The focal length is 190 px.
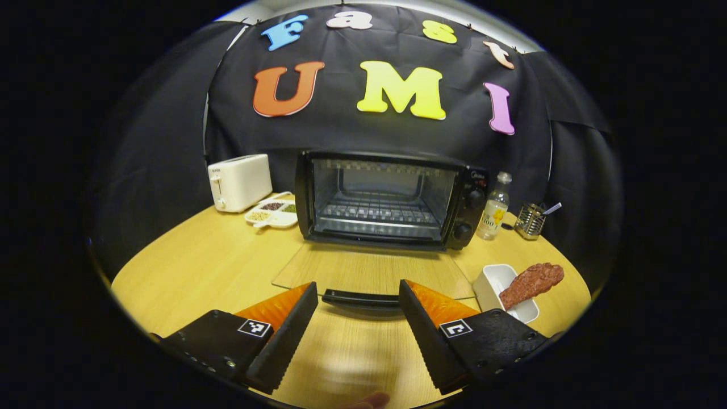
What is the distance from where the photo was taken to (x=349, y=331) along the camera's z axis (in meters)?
0.168

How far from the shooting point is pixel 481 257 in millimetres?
304

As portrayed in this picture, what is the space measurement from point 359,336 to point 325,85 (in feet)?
2.502

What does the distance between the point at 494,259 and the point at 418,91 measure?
0.637 m

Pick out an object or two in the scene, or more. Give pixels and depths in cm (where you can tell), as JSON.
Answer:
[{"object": "white toaster", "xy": [238, 182], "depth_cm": 39.1}, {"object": "wire holder", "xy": [531, 220]}, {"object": "small bottle", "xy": [494, 205], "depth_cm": 33.5}, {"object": "black electric oven", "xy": [392, 199], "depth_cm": 48.5}, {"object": "white dish", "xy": [493, 282]}]

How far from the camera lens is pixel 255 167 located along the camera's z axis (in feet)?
1.498

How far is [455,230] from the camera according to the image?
11.56 inches

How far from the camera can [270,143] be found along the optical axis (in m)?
0.570

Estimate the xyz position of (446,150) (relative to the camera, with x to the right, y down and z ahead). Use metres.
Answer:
(0.303, -0.231, 0.567)

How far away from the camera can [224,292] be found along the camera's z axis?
0.604 feet

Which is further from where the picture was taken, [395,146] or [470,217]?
[395,146]

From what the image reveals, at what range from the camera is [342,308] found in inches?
7.93

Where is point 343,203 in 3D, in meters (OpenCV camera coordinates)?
(-0.042, -0.012, 0.435)

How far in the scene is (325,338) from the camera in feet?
0.504

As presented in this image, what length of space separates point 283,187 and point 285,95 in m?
0.408

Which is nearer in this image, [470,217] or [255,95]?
[470,217]

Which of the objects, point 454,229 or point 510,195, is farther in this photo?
point 510,195

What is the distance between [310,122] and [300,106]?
8.7cm
